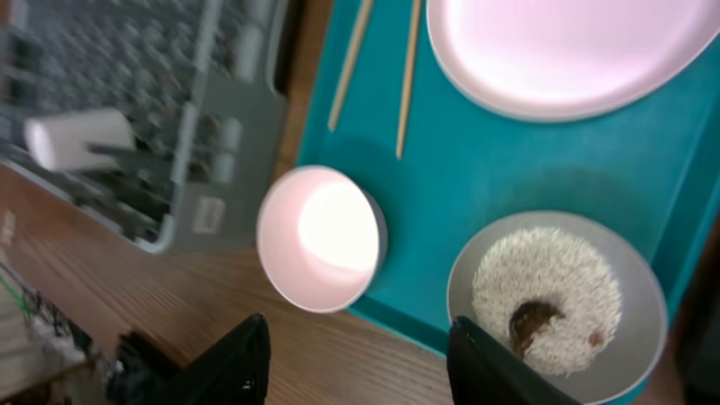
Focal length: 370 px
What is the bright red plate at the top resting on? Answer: The plate is pale pink, and it's on the tray.
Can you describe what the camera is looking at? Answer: The camera looks down at a tabletop with a blue-green tray, which has a pink plate, two thin sticks and a bowl of pale grains on it. A pink cup sits at the tray's edge, and a grey rack with a white cylindrical item in it is to the left. Two black gripper fingers show at the bottom.
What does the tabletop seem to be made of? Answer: Wood, or a wood-look surface.
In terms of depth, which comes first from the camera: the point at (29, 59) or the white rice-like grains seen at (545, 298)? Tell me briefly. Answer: The white rice-like grains seen at (545, 298) is closer to the camera.
